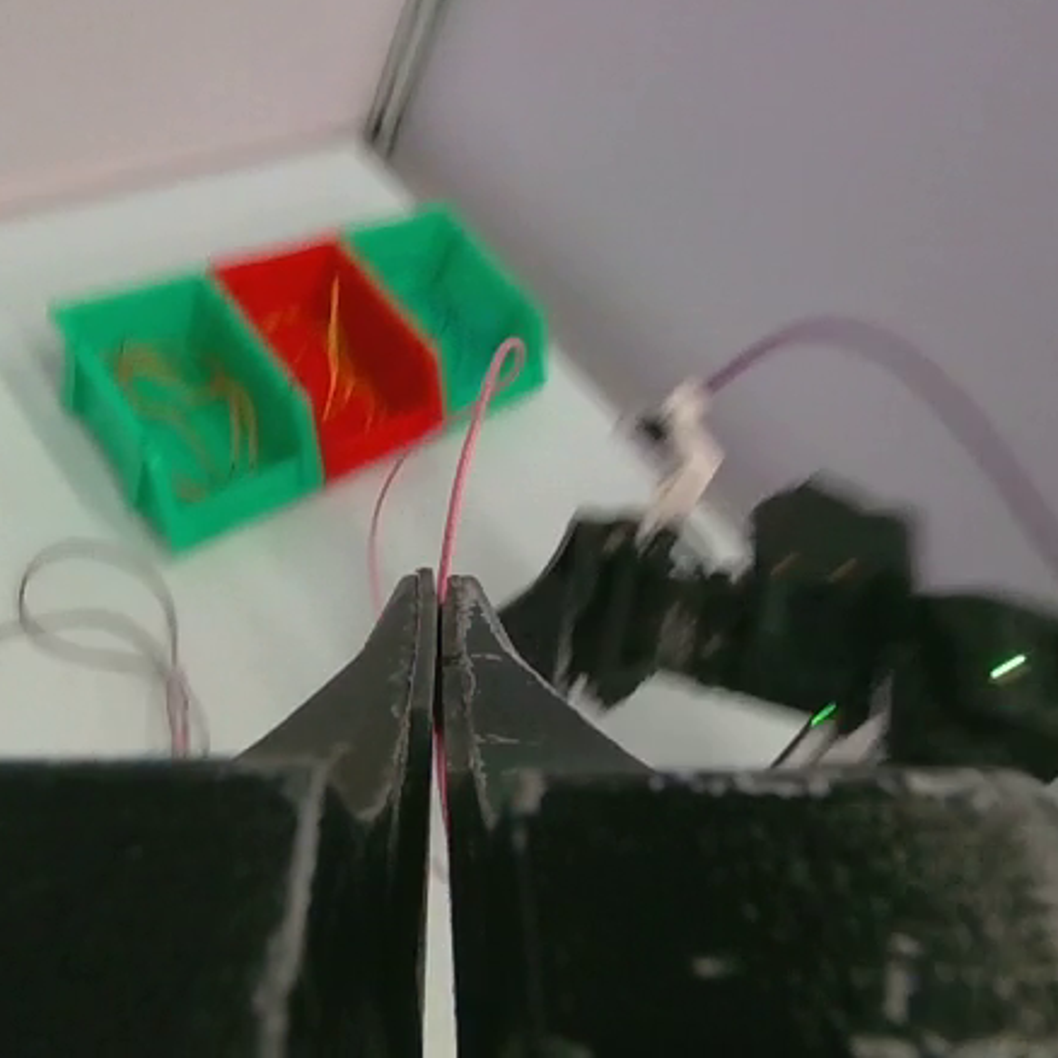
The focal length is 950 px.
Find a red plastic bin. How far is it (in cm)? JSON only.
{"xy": [310, 298], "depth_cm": 78.9}
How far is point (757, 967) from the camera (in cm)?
3.0
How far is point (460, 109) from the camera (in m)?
0.96
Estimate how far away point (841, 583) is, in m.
0.38
